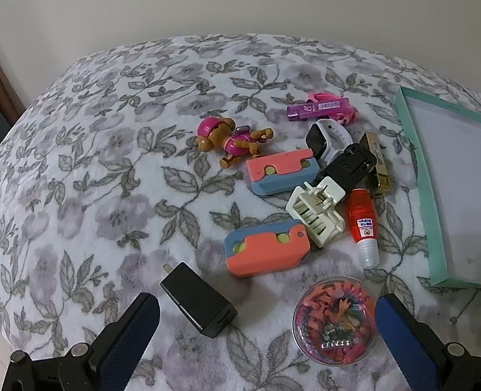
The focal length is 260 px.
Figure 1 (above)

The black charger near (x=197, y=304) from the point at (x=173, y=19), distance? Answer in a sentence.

The real-world distance between the black charger near (x=197, y=304) and the point at (x=173, y=19) is approximately 64.9 centimeters.

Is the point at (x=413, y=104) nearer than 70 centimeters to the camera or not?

yes

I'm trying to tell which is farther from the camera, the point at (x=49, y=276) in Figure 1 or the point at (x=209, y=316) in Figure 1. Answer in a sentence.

Between the point at (x=49, y=276) in Figure 1 and the point at (x=209, y=316) in Figure 1, the more distant from the lens is the point at (x=49, y=276) in Figure 1.

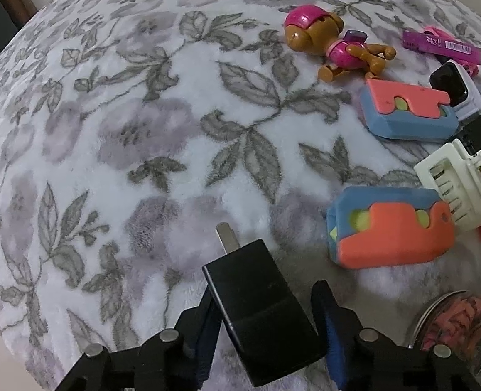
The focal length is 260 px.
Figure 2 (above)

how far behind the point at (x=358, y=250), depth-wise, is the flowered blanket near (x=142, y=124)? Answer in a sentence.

The distance from the camera to the flowered blanket near (x=142, y=124) exceeds that to the point at (x=358, y=250) by 5.6 centimeters.

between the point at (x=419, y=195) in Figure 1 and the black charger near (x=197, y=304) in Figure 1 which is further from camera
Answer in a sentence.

Of the two, the point at (x=419, y=195) in Figure 1 and the black charger near (x=197, y=304) in Figure 1, the farther is the point at (x=419, y=195) in Figure 1.

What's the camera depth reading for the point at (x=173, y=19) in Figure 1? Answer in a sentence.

Measured from the camera, the point at (x=173, y=19) in Figure 1 is 51.9 centimeters away.

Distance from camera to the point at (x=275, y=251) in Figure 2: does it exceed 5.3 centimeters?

yes

